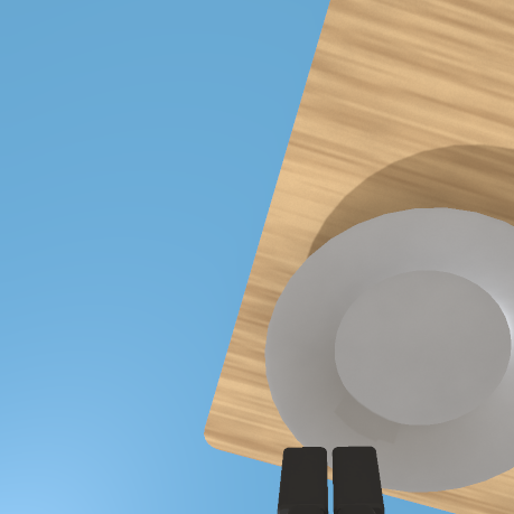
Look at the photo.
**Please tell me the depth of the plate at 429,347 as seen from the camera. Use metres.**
0.285

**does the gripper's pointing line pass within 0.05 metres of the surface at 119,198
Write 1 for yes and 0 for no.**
0

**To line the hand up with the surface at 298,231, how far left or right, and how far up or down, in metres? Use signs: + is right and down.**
-0.014, -0.007

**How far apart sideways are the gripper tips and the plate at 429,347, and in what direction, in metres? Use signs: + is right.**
0.055

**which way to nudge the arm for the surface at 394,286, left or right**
right

